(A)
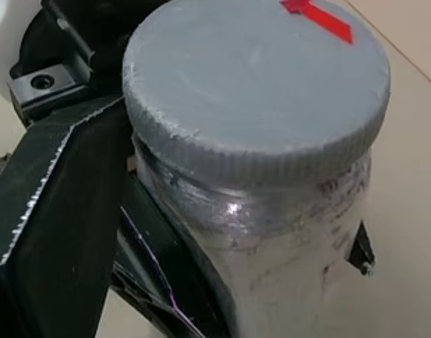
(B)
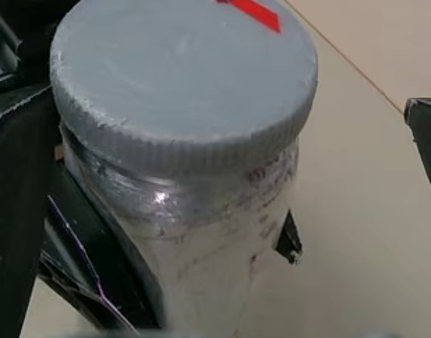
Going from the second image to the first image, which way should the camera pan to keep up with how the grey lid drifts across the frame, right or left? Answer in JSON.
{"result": "right"}
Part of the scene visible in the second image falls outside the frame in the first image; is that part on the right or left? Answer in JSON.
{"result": "right"}
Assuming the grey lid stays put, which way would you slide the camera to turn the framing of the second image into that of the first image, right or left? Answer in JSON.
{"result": "left"}
